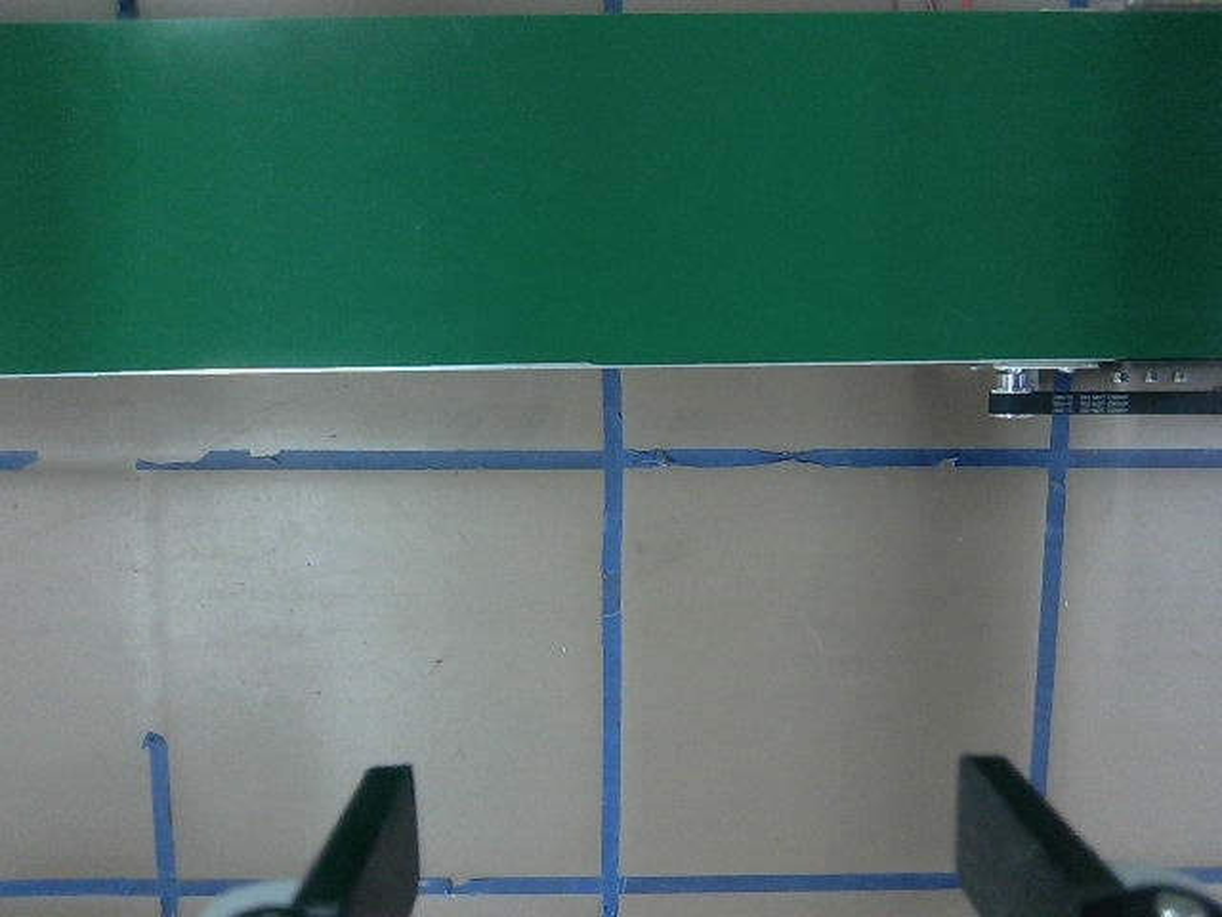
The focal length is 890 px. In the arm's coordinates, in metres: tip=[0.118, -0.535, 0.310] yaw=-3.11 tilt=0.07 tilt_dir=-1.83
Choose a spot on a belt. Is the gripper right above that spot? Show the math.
Belt: at (611, 191)
Going straight down, the gripper lands at: (628, 539)
Error right in the image ≈ -0.006 m
Error up in the image ≈ 0.163 m
Image right, in the arm's axes = (cos(yaw), sin(yaw)) = (cos(-3.11), sin(-3.11)) = (-1.000, -0.032)
Image up, in the arm's axes = (-sin(yaw), cos(yaw)) = (0.032, -1.000)
Move = error right × image right + error up × image up = -0.006 × (-1.000, -0.032) + 0.163 × (0.032, -1.000) = (0.011, -0.163) m
Target = tip + move = (0.118, -0.535) + (0.011, -0.163) = (0.129, -0.698) m
Length of the move = √(0.011² + (-0.163)²) = 0.163 m
Lined up (within 0.02 m)? 0.163 ≥ 0.02, so no
